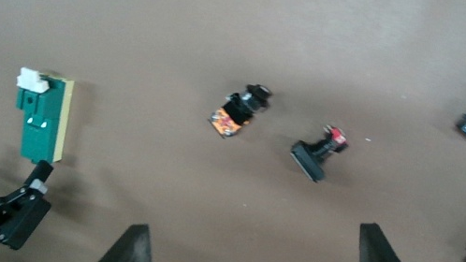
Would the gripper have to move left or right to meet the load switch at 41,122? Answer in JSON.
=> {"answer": "left"}
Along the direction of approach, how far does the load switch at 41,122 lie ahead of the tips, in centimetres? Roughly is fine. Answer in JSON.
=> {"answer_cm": 33}
